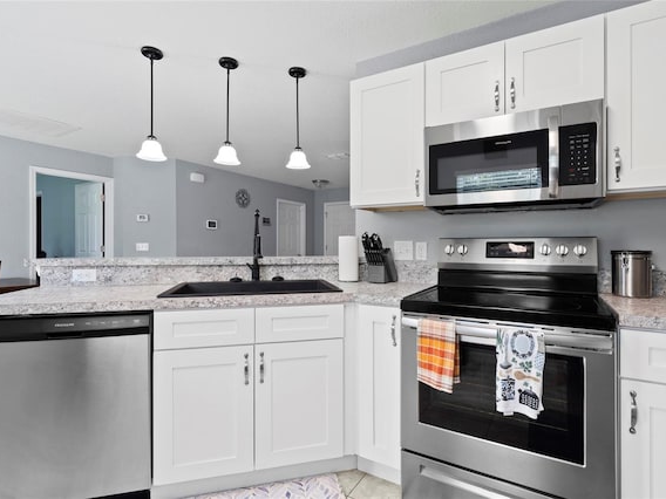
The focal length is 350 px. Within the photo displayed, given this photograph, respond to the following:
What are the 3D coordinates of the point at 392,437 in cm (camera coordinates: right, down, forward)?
(28, 89, 167)

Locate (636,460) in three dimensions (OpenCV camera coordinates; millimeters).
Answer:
(1040, 726, 1170)

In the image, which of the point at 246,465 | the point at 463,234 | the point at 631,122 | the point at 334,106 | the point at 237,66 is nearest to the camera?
the point at 631,122

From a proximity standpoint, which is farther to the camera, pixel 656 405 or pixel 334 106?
pixel 334 106

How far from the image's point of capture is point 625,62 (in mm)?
1424

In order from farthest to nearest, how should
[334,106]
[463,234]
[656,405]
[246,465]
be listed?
[334,106] → [463,234] → [246,465] → [656,405]

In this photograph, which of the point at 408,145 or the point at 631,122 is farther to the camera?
the point at 408,145

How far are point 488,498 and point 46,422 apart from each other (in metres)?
1.84

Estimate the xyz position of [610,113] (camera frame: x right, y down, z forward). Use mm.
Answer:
(1181, -581, 1458)

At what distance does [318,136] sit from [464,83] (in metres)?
2.62

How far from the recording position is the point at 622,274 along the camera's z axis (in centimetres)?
156

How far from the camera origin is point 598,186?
1444 millimetres

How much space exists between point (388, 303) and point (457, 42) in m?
1.62

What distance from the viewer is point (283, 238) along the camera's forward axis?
293 inches

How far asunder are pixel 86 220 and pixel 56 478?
478 centimetres

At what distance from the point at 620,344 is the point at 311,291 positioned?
53.4 inches

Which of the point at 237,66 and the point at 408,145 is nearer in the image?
the point at 408,145

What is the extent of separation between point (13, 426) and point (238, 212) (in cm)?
502

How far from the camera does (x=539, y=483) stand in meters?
1.29

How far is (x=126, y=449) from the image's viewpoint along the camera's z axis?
1.59 metres

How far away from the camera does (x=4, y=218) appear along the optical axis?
13.9 ft

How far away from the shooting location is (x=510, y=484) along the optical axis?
1.35 meters

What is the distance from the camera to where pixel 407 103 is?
195 cm
